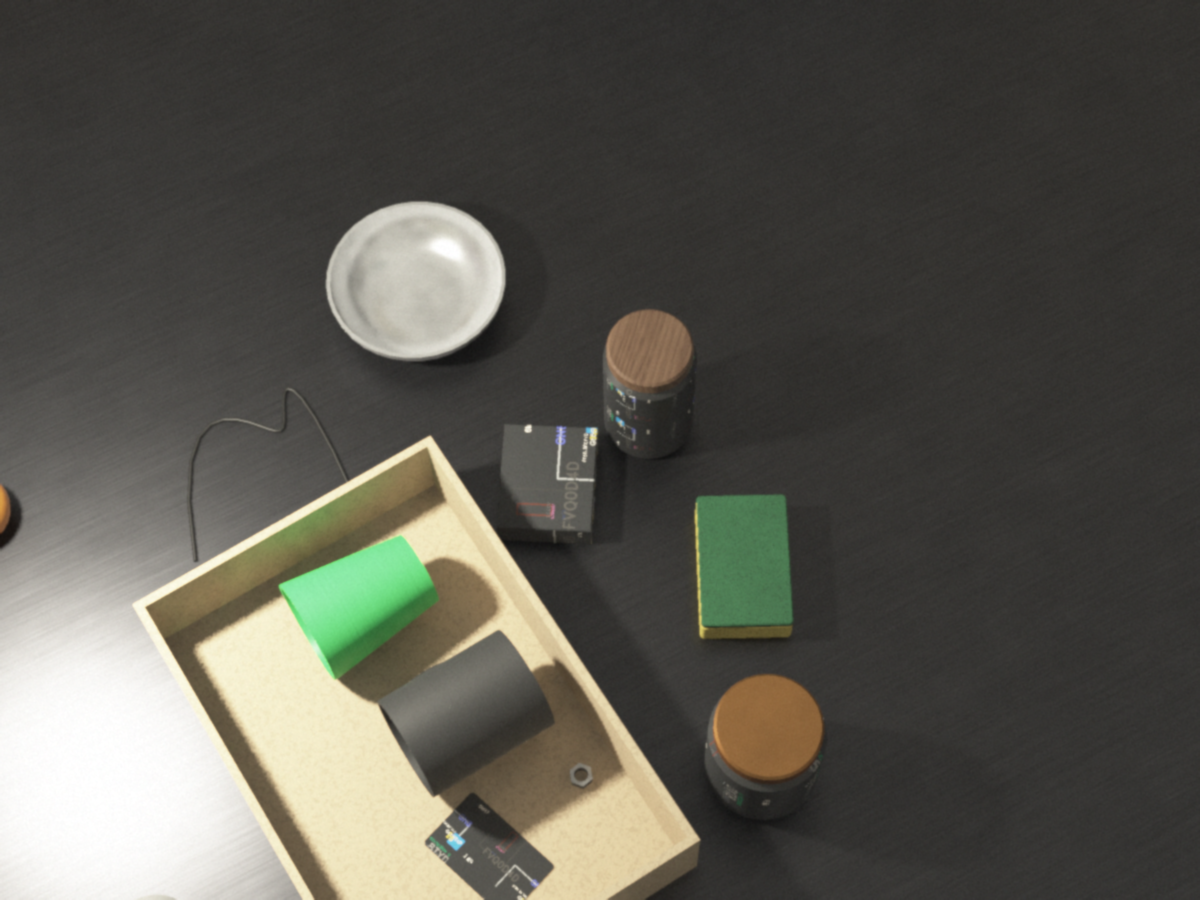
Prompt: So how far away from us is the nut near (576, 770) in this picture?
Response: Approximately 1.61 m.

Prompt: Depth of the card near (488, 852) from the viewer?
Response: About 1.59 m.

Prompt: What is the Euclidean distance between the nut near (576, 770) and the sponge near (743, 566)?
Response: It comes to 0.20 m.

